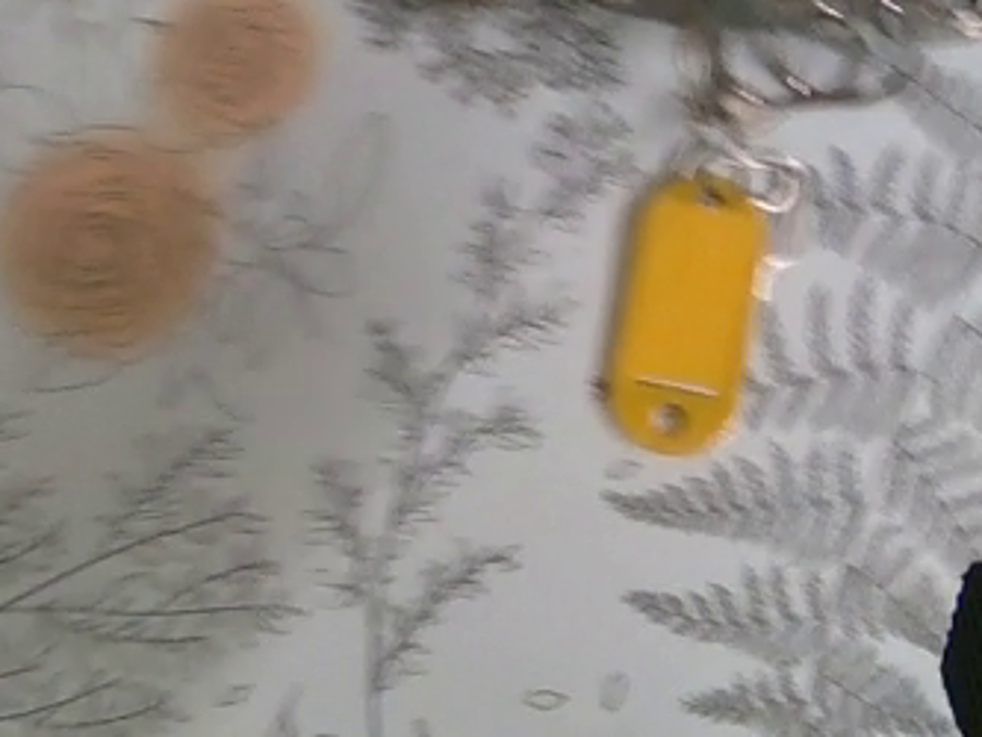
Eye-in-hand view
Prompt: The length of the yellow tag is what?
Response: 5.0 centimeters

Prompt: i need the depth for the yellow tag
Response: 20.0 centimeters

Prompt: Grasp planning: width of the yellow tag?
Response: 2.4 centimeters

